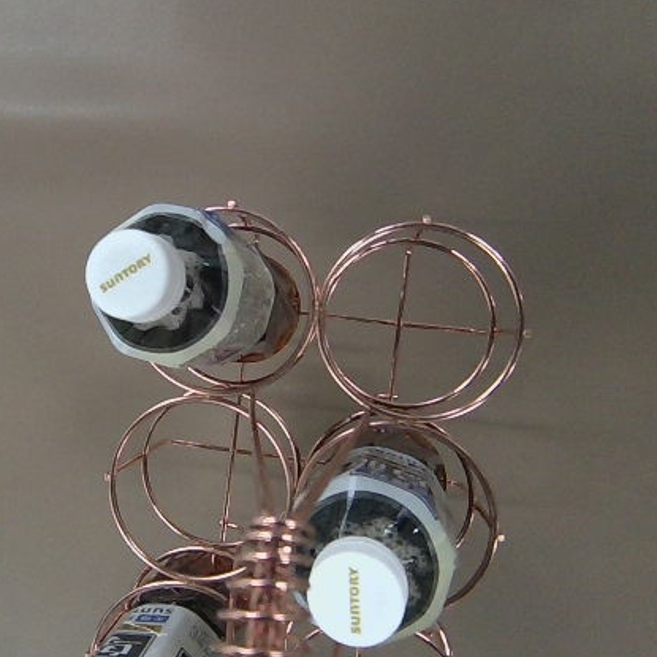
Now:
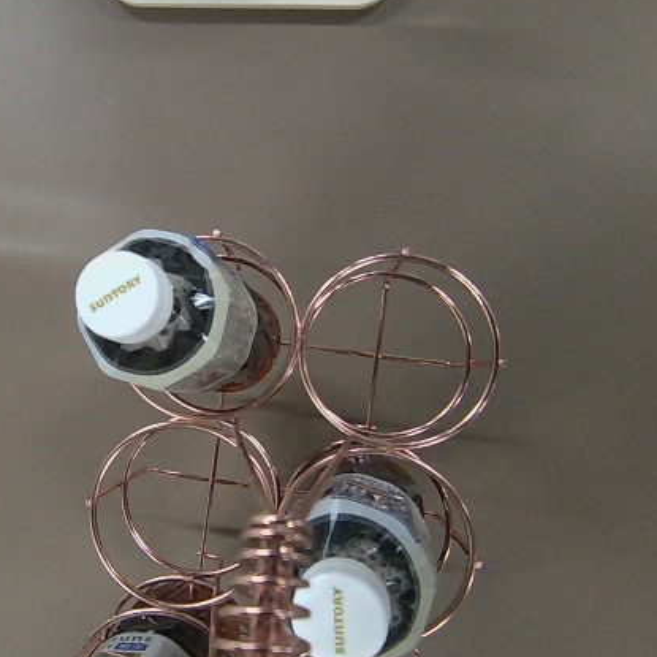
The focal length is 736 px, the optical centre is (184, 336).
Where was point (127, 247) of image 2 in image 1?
moved
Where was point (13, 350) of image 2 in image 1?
[95, 211]
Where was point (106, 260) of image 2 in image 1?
moved
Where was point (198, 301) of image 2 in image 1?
moved
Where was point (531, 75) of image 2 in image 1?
out of view
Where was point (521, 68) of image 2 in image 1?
out of view
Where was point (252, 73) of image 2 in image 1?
out of view
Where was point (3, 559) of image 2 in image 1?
[101, 409]
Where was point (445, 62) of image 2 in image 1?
out of view
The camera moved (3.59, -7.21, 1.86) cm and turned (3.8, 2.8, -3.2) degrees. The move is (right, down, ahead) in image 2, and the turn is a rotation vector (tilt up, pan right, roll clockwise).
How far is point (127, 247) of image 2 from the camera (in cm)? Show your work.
Same point in image 1: it moved, so can't triangulate
Depth: about 27.6 cm
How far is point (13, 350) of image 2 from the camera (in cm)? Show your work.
Same point in image 1: (95, 211)
Lens distortion: small
Corrected for the turn = (95, 211) rotated by (-3.8, -2.8, 3.2) degrees = (65, 254)
Parallax in y = 254 - 350 = -96 px
Pixels from centre = 254 - 336 = -82 px
Depth = (focal length * move down - pixels from centre * move ahead) / parallax = (736 * (-7.21) - (-82) * 1.86) / (-96) = (-5306.56 - (-152.52)) / (-96) = -5154.04 / (-96) = 53.7 cm
